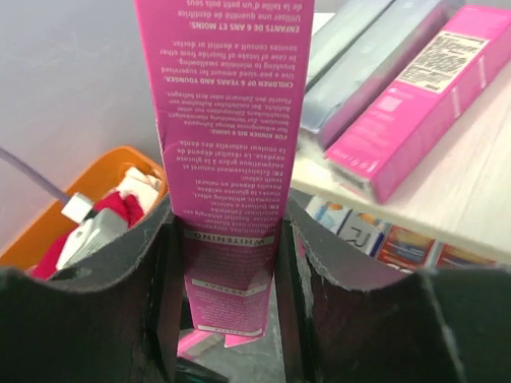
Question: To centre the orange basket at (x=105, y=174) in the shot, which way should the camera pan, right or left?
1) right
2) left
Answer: 2) left

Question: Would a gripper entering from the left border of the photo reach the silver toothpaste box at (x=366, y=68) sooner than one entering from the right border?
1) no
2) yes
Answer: 1) no

